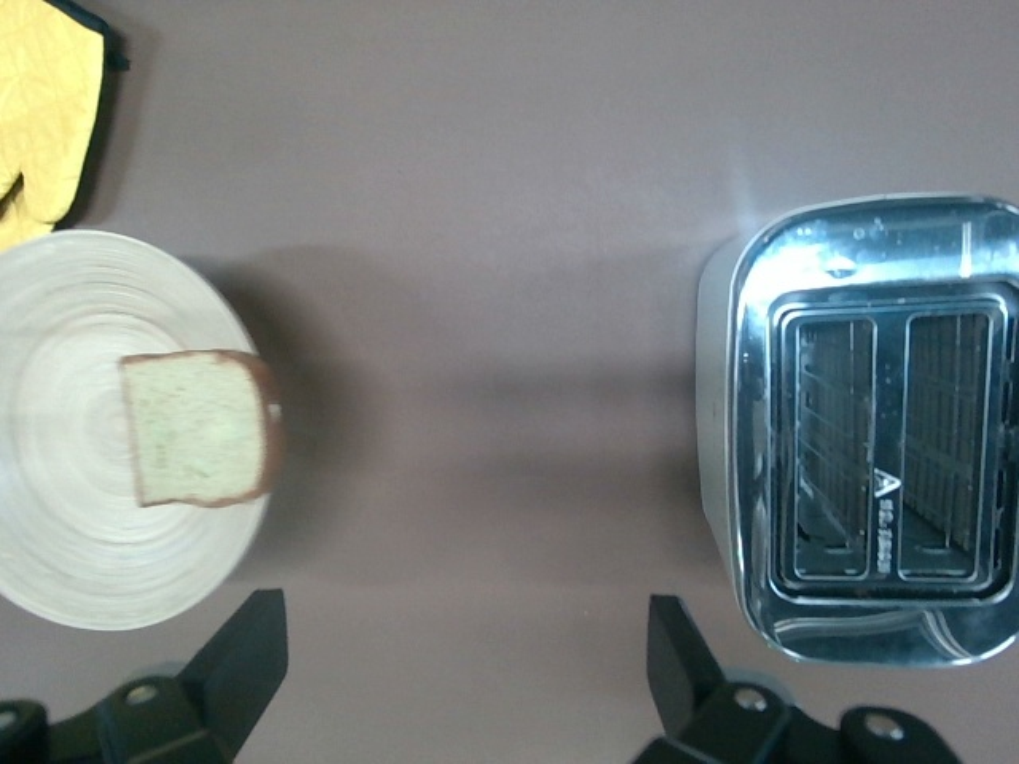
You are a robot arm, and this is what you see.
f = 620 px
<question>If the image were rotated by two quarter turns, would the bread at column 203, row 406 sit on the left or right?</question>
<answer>Right</answer>
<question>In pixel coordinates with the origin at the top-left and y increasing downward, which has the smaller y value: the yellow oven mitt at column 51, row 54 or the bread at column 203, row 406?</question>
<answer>The yellow oven mitt</answer>
